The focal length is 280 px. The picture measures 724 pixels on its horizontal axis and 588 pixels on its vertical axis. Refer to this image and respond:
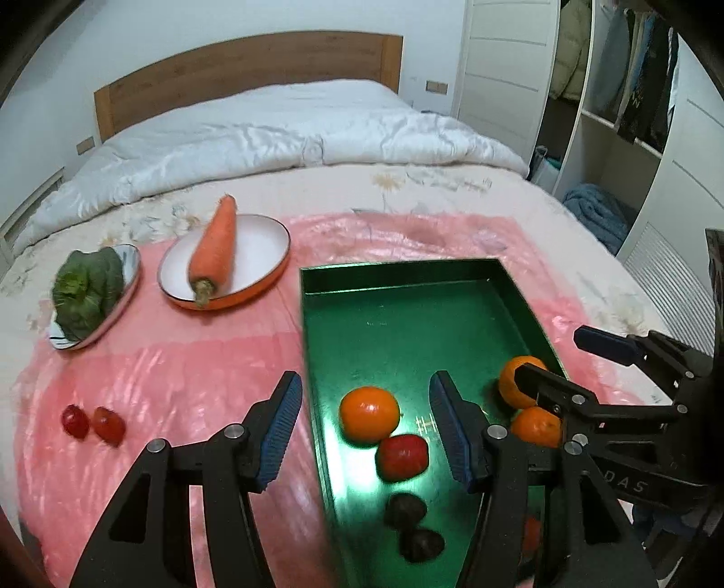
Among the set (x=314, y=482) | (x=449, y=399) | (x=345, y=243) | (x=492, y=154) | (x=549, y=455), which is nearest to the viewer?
(x=549, y=455)

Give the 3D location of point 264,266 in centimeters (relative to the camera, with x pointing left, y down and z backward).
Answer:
(11.4, -4.5, -30.8)

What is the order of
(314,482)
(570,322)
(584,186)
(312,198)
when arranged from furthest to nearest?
(584,186), (312,198), (570,322), (314,482)

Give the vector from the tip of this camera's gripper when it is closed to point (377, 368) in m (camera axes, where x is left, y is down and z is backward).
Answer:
(-0.013, 0.018, -0.097)

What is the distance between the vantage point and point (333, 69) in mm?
1109

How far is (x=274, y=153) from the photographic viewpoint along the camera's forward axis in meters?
0.514

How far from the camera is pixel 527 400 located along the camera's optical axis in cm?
18.2

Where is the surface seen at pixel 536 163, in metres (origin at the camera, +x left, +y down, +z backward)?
(-0.958, -0.780, -1.165)

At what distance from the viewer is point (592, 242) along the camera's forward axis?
1.444ft

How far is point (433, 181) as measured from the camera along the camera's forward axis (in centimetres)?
51.8

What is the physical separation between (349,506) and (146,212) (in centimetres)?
60.1

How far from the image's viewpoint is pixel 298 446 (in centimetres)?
18.0

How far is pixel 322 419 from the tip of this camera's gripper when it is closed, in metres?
0.087

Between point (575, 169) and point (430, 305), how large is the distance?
145.0 cm

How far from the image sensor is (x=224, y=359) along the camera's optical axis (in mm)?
226

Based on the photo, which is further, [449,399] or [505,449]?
[449,399]

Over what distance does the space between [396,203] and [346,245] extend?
0.149 m

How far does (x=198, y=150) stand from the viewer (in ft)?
1.804

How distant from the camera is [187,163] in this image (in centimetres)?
49.4

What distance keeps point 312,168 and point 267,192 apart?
5.34 inches

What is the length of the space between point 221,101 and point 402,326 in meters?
1.292

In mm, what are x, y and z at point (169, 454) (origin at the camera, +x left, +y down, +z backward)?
(60, 47, -62)

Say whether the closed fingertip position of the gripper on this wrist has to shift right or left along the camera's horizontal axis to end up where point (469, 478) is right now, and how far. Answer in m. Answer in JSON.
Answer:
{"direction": "right", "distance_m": 0.030}

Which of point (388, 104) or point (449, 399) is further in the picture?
point (388, 104)

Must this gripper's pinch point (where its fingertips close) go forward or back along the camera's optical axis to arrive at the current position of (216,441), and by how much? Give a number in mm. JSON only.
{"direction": "back", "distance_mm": 61}

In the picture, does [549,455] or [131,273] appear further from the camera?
[131,273]

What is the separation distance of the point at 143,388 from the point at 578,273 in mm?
593
